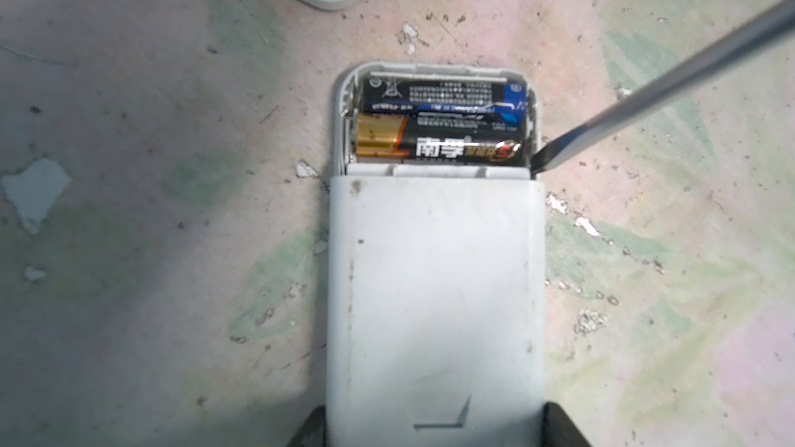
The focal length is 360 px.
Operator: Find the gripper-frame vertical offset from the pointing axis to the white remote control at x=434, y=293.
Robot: Move the gripper 3.4 centimetres up.
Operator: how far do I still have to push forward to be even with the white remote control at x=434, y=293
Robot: Still 0.5 centimetres.
